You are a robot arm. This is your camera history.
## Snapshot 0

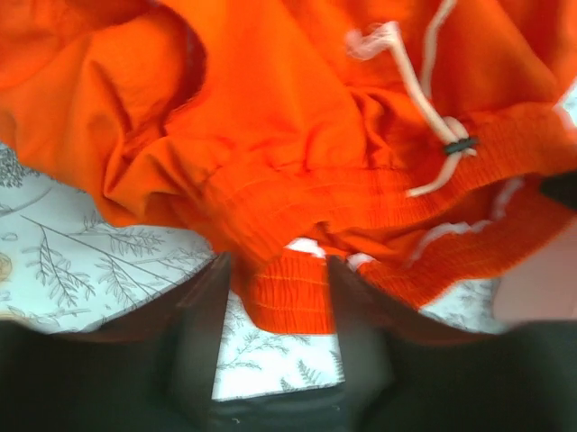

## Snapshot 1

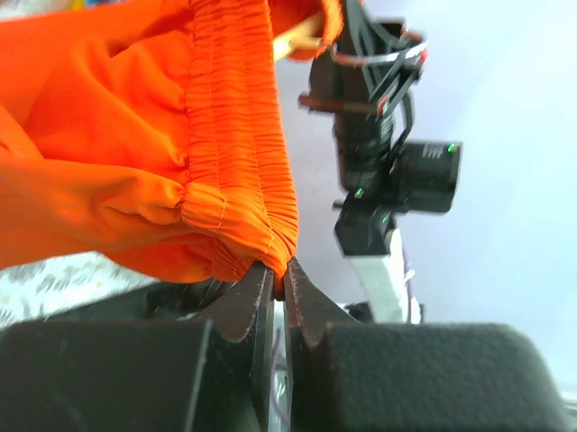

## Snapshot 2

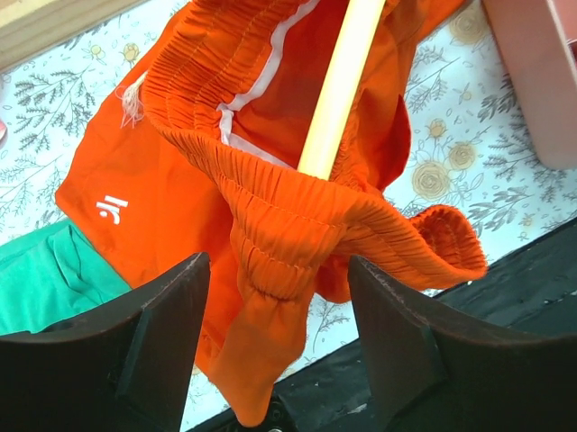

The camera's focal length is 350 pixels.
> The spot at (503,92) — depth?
36.8 centimeters
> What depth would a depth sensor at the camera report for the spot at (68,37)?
37.2 centimeters
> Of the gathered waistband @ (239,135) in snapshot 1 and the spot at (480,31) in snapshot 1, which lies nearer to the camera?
the gathered waistband @ (239,135) in snapshot 1
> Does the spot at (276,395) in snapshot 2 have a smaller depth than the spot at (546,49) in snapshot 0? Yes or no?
no
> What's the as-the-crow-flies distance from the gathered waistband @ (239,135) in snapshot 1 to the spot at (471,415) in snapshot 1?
13.3 centimeters
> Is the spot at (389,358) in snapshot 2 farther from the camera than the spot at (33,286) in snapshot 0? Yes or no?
no
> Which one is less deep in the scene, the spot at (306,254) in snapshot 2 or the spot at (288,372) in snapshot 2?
the spot at (306,254) in snapshot 2
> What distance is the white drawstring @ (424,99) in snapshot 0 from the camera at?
23.9 centimeters
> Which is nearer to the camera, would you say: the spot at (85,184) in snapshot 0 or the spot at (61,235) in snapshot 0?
the spot at (85,184) in snapshot 0
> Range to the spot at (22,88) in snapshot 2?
37.6 centimeters
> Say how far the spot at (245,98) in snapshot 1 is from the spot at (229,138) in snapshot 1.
2.0 centimeters
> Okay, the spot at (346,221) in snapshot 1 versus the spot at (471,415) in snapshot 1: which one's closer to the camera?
the spot at (471,415) in snapshot 1
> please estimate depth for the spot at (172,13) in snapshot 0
15.6 centimeters
